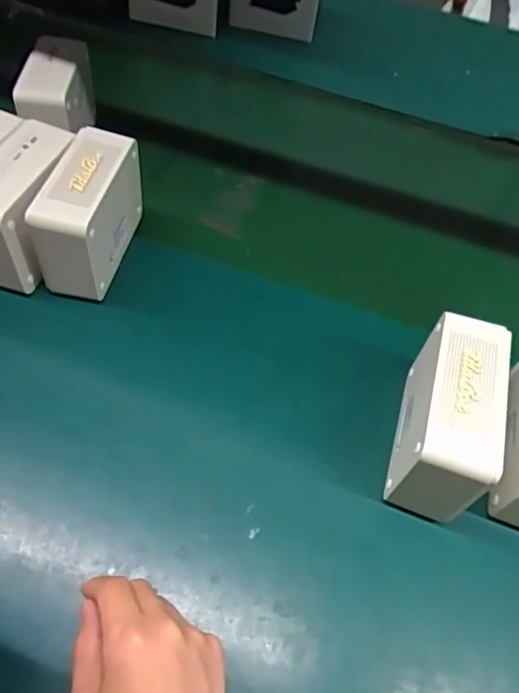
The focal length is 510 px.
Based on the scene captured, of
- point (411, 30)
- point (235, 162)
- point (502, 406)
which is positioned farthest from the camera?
point (411, 30)

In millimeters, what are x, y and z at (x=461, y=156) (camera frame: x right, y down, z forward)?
(301, -284, 766)

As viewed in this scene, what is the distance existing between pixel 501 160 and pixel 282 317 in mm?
459

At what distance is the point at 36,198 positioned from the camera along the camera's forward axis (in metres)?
0.435

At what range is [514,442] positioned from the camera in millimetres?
410

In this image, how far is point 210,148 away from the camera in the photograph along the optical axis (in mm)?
705

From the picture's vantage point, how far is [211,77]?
80.1 centimetres

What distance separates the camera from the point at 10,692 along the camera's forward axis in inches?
13.02

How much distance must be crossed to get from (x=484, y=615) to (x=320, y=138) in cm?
68.2

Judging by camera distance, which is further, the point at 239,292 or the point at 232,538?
the point at 239,292

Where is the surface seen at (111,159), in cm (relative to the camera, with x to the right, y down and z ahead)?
(-13.7, -17.4, 47.6)

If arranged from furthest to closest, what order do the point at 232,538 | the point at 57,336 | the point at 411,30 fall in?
the point at 411,30
the point at 57,336
the point at 232,538

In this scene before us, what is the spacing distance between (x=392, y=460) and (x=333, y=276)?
295 mm

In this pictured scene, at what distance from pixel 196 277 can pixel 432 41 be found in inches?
32.13

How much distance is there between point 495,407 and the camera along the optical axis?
0.372m

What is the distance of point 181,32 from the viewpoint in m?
0.814

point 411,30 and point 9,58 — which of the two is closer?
point 9,58

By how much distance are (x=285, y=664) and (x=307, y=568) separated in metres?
0.069

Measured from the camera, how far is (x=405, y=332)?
51.4 centimetres

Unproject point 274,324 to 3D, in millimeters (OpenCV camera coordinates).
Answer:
(16, -24, 546)

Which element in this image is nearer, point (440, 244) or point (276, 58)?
point (440, 244)

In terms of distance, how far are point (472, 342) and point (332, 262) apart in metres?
0.290

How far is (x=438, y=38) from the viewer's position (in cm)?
102.2
